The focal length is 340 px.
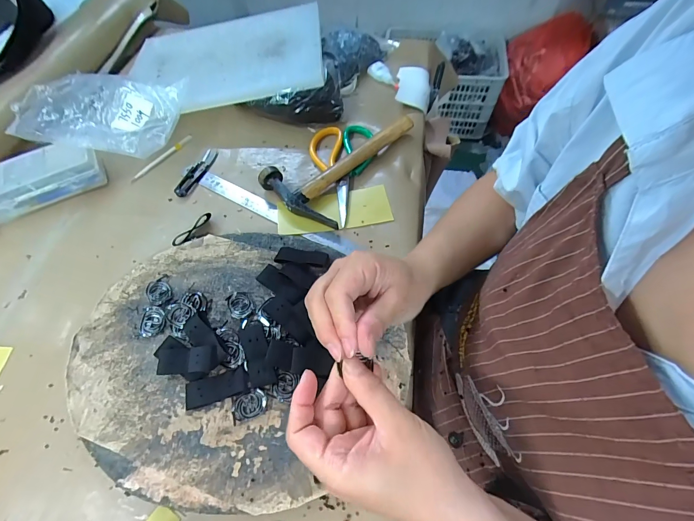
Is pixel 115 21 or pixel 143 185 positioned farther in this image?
pixel 115 21

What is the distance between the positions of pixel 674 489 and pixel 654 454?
1.6 cm

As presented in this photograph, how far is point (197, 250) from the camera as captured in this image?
0.433 meters

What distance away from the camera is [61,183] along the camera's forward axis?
0.487 metres

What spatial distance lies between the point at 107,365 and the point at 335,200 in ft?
1.102

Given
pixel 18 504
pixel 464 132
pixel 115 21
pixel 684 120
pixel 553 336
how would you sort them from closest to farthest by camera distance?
1. pixel 684 120
2. pixel 553 336
3. pixel 18 504
4. pixel 115 21
5. pixel 464 132

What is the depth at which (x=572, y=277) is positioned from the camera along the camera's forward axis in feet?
0.721

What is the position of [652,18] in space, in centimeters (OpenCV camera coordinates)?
(19.0, -15.1, 20.9)

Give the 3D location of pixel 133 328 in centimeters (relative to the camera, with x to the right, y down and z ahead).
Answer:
(-24.3, 7.7, 38.1)

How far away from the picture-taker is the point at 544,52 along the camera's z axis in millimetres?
1317

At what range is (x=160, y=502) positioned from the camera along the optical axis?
0.973 ft

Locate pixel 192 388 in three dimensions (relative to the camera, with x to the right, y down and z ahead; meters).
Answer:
(-0.154, 0.128, 0.335)

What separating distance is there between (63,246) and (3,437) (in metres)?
0.241

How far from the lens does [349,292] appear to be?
23.1cm

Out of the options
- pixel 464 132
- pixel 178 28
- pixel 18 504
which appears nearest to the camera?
pixel 18 504

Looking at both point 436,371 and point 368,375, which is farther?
point 436,371

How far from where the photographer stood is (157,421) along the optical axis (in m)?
0.330

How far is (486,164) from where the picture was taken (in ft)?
4.910

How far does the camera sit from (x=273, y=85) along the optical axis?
597 mm

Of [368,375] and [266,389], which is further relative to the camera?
[266,389]

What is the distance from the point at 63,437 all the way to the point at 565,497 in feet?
1.466

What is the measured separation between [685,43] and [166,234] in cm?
53.1

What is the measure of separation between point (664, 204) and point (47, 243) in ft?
2.153
